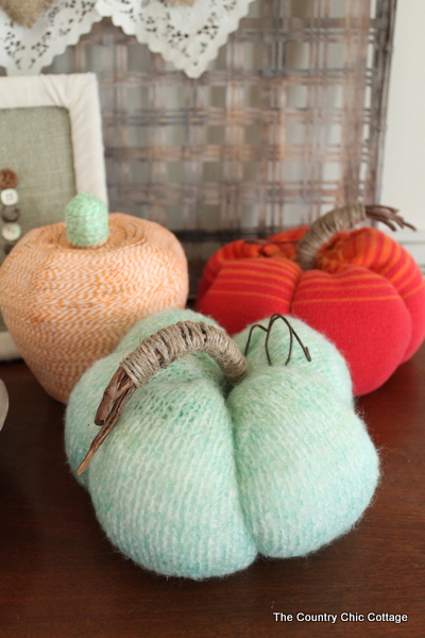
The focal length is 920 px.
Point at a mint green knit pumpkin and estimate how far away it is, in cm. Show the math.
Pixel: (225, 454)
Endpoints: (72, 467), (372, 443)
Size in the image = sqrt((372 - 72)^2 + (467 - 443)^2) = 301 px
Physical size ≈ 17.6 cm
Distance from the camera = focal length * physical size / size in the image = 920 * 17.6 / 301 = 53.8 cm
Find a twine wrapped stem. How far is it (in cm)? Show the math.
Pixel: (160, 359)
Endpoints: (78, 470), (224, 332)
Size in the image = sqrt((224 - 78)^2 + (470 - 332)^2) = 201 px
Physical size ≈ 12.0 cm
Distance from the camera = focal length * physical size / size in the image = 920 * 12.0 / 201 = 54.9 cm
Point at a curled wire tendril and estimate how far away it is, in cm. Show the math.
Pixel: (268, 336)
Endpoints: (251, 329), (309, 352)
Size in the image = sqrt((309 - 251)^2 + (352 - 329)^2) = 62 px
Physical size ≈ 4.3 cm
Distance from the camera = focal length * physical size / size in the image = 920 * 4.3 / 62 = 63.8 cm
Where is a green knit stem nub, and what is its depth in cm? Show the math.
Pixel: (86, 220)
Endpoints: (84, 192), (87, 246)
Size in the image = sqrt((87 - 84)^2 + (246 - 192)^2) = 54 px
Physical size ≈ 3.9 cm
Distance from the camera = focal length * physical size / size in the image = 920 * 3.9 / 54 = 66.4 cm
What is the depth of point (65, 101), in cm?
79.3
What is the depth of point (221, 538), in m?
0.53
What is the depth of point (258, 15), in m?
0.85
